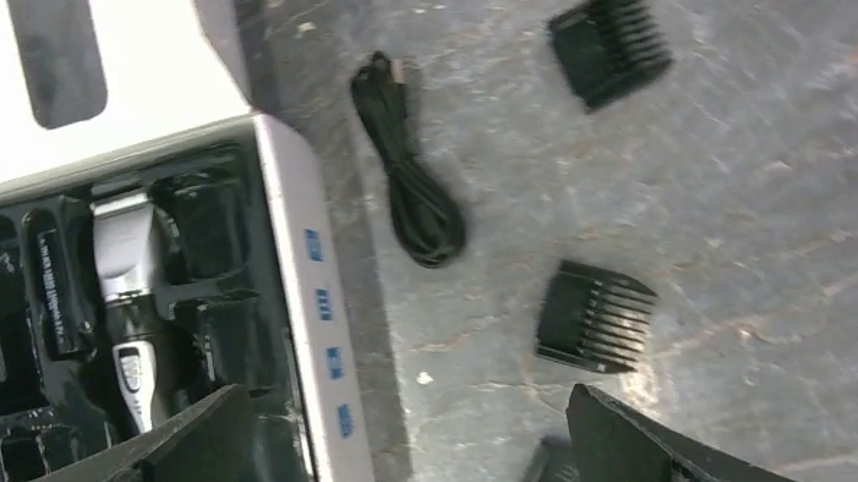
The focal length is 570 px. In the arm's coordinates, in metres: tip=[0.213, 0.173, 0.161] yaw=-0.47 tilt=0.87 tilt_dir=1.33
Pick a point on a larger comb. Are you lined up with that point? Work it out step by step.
Larger comb: pixel (597, 309)
Spot straight below the gripper: (487, 355)
Error right in the image ≈ 0.054 m
Error up in the image ≈ 0.023 m
Image right, in the arm's axes = (cos(yaw), sin(yaw)) = (cos(-0.47), sin(-0.47)) = (0.892, -0.453)
Image up, in the arm's axes = (-sin(yaw), cos(yaw)) = (0.453, 0.892)
Move = error right × image right + error up × image up = 0.054 × (0.892, -0.453) + 0.023 × (0.453, 0.892) = (0.059, -0.004) m
New position = tip + move = (0.213, 0.173) + (0.059, -0.004) = (0.272, 0.169) m
Length of the move = √(0.059² + (-0.004)²) = 0.059 m
Lined up (within 0.02 m)? 0.059 ≥ 0.02, so no
